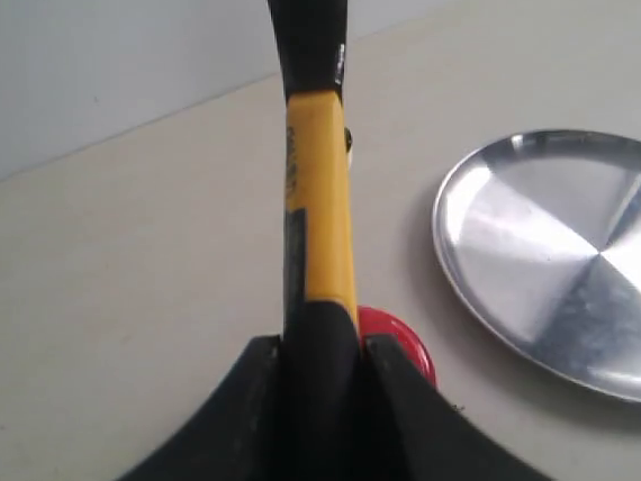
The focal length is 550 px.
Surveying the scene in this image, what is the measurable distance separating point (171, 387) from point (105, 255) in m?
0.14

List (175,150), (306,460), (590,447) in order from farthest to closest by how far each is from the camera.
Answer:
(175,150) > (590,447) > (306,460)

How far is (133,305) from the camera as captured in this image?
409mm

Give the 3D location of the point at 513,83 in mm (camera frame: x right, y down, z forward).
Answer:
(200, -163, 575)

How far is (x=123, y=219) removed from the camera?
0.47 m

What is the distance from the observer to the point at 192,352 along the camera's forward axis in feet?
1.25

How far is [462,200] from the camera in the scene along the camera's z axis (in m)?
0.46

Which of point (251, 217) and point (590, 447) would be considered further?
point (251, 217)

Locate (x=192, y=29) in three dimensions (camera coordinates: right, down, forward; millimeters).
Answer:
(-117, -193, 505)

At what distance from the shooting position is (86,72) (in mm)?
472

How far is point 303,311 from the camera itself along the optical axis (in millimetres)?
108

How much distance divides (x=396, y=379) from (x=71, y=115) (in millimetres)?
478

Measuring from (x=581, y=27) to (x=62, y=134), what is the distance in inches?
22.60

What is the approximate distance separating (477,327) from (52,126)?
1.288 feet

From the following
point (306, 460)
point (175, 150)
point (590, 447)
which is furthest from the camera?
point (175, 150)

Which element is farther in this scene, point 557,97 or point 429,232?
point 557,97

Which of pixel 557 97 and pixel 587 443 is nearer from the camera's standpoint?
pixel 587 443

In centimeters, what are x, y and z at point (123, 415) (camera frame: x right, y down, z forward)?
(-12.5, 11.0, 35.4)

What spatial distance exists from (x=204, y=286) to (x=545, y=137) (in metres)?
0.32

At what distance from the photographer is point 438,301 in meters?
0.40

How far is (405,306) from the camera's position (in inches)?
15.75

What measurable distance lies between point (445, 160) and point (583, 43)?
26.2 centimetres

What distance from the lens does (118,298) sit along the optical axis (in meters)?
0.41
